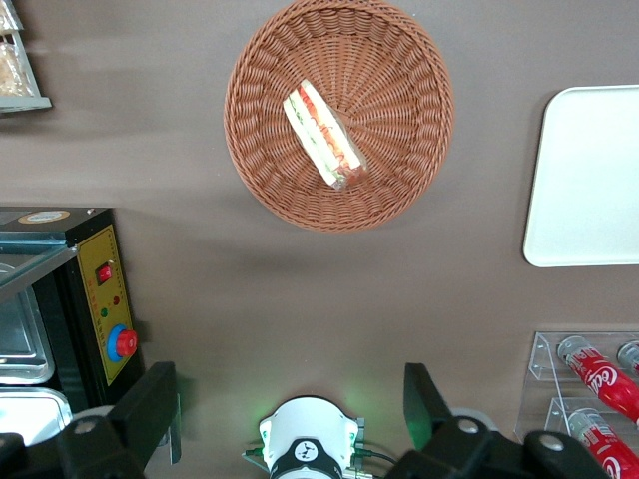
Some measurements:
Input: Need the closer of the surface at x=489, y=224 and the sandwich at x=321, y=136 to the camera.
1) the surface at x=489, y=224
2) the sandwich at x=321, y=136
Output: 2) the sandwich at x=321, y=136
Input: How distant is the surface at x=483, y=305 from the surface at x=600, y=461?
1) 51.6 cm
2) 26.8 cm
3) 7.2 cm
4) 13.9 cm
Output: 2) 26.8 cm
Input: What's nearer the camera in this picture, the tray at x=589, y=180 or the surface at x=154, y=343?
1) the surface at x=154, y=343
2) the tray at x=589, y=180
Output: 2) the tray at x=589, y=180
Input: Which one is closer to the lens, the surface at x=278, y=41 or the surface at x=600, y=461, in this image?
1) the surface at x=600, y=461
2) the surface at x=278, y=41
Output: 2) the surface at x=278, y=41
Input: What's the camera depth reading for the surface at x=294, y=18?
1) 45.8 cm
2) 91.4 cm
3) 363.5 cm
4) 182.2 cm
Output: 1) 45.8 cm
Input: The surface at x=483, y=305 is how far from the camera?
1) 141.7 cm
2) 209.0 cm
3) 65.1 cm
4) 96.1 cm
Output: 3) 65.1 cm
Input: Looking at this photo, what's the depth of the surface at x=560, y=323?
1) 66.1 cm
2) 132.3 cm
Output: 1) 66.1 cm
